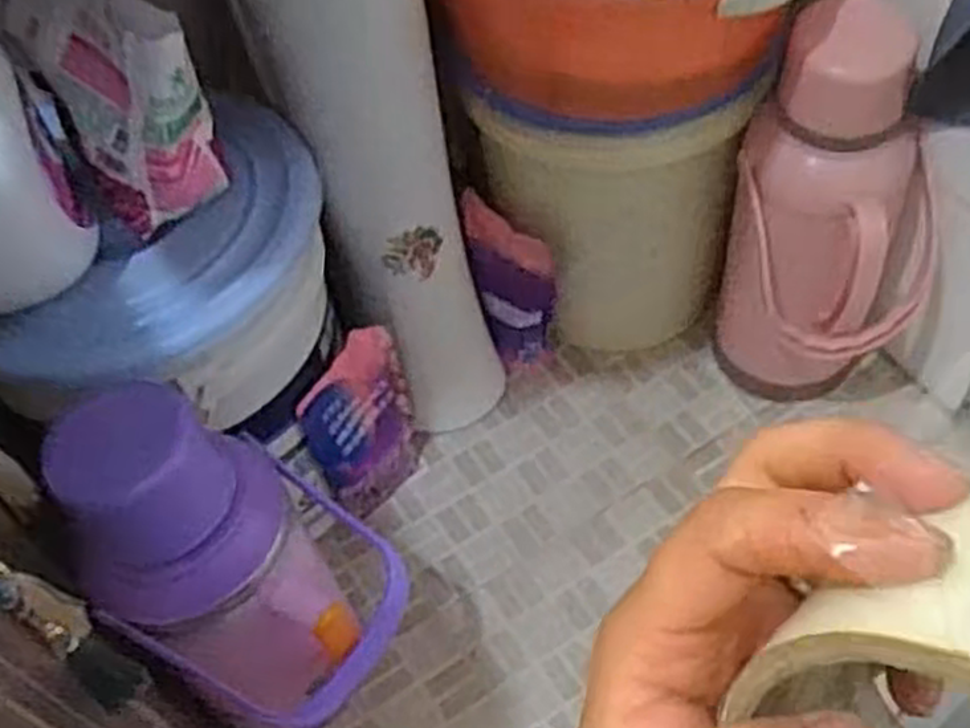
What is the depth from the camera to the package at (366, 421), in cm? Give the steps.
Edge pixels: (346, 334), (395, 492)
Physical size across the line of sight: about 15.9 cm
Apparent size = sqrt((395 - 346)^2 + (492 - 334)^2) = 165 px
Focal length: about 1000 px
Distance from the camera = focal length * physical size / apparent size = 1000 * 15.9 / 165 = 96.4 cm
